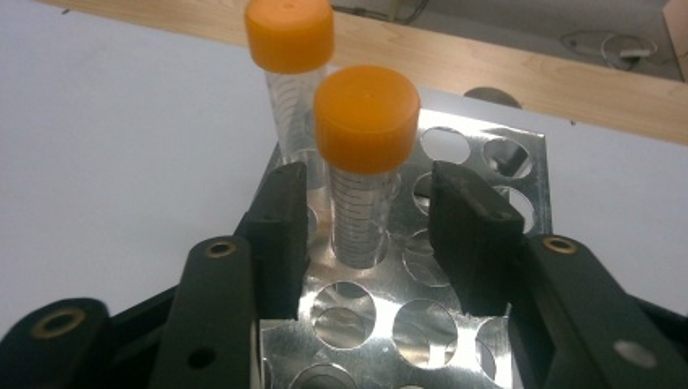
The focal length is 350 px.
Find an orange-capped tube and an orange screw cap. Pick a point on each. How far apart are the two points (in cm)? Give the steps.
Orange-capped tube: at (365, 104), depth: about 5.7 cm
Orange screw cap: at (289, 25), depth: about 7.7 cm
Difference across the image: about 2.7 cm
Depth difference = 7.7 - 5.7 = 2.0 cm
Total distance = sqrt(difference across the image^2 + depth difference^2) = sqrt(2.7^2 + 2.0^2) = 3.4 cm
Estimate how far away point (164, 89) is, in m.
0.245
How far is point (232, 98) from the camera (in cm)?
24.3
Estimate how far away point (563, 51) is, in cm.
142.5
